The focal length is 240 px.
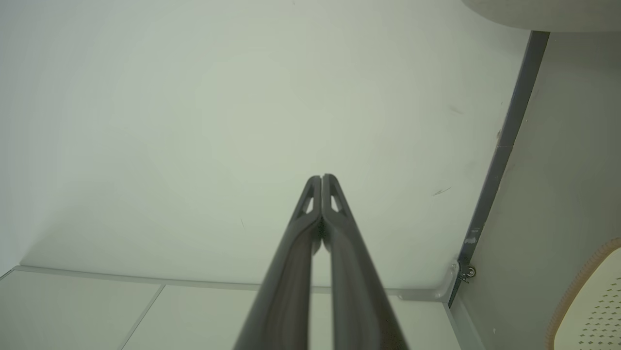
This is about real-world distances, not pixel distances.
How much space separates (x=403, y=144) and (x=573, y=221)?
43.1 cm

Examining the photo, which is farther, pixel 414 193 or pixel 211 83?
pixel 414 193

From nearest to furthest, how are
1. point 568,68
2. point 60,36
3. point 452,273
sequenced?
point 568,68
point 60,36
point 452,273

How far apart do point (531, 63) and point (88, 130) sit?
49.33 inches

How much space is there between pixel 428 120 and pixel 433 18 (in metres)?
0.243

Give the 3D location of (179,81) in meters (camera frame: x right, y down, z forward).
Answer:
(-0.352, -0.298, 0.638)

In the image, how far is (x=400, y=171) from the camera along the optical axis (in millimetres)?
763

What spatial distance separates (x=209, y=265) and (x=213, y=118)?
2.046ft

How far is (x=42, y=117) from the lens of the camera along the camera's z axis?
69.5 centimetres

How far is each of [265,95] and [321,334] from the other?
82.3cm

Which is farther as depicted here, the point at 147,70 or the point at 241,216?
the point at 241,216

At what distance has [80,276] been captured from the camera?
104.9 centimetres

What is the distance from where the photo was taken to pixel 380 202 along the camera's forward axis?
82.9 cm

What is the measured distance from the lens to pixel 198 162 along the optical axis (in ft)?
2.502

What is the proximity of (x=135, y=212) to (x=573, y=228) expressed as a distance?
1.296m

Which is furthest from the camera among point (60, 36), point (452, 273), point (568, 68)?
point (452, 273)

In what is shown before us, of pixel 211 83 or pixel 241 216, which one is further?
pixel 241 216

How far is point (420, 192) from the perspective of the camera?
0.799m

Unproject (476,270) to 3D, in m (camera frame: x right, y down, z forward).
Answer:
(0.621, 0.291, 0.889)

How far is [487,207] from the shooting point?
31.78 inches

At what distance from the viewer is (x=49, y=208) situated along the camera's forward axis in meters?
0.887

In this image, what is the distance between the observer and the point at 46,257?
41.55 inches

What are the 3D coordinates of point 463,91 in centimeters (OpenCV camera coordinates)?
(40.4, -26.9, 62.9)
